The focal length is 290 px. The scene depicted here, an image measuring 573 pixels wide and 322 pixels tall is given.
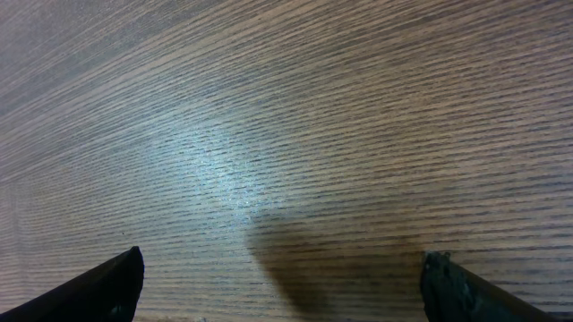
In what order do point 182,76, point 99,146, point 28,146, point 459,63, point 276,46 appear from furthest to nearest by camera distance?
point 28,146, point 99,146, point 182,76, point 276,46, point 459,63

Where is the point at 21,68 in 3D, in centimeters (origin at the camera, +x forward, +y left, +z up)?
(20.2, 18.4, 6.4)

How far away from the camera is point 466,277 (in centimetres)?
7.4

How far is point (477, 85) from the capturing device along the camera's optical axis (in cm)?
9.4

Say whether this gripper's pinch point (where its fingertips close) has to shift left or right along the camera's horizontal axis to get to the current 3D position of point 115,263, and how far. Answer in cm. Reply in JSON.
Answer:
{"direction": "left", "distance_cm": 4.7}

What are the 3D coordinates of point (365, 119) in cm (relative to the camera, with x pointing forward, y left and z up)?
(10.8, -3.0, 1.5)

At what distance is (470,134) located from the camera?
3.72 inches

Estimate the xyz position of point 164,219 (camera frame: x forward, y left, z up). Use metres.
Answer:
(0.145, 0.060, -0.030)

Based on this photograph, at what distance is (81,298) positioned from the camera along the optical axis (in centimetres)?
6.6

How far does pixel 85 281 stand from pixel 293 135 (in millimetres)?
82

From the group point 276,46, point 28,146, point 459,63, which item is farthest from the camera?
point 28,146

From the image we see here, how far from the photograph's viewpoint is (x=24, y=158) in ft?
0.65

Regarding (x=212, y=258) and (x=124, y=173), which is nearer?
(x=212, y=258)

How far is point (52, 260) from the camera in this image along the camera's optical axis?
18.1 centimetres

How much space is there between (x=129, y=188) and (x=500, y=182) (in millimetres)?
165

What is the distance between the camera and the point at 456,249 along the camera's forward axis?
0.10 meters

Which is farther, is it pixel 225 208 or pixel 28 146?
pixel 28 146

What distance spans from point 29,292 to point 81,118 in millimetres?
121

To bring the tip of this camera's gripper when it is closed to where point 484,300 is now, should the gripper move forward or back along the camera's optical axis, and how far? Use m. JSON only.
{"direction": "back", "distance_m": 0.028}

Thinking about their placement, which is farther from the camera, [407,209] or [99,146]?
[99,146]

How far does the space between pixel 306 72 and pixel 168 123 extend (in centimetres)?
7.5

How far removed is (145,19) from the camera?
0.15 meters

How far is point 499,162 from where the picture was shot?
0.09 m

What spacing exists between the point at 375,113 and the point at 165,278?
0.13m

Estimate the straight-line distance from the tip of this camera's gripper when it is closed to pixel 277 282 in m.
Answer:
0.03

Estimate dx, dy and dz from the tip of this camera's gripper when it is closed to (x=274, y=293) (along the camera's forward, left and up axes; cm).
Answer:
(2.6, 0.4, -2.1)

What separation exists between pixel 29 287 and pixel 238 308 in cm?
16.2
